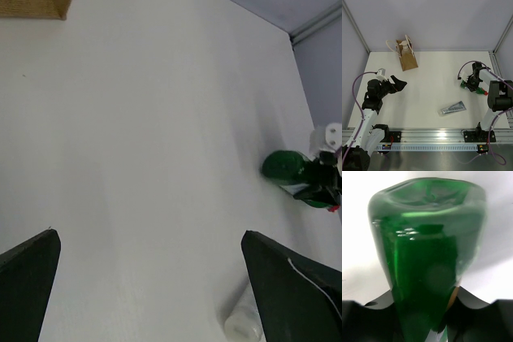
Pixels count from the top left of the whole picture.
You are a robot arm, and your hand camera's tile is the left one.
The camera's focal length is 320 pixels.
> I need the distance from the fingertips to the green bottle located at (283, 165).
Approximately 448 millimetres
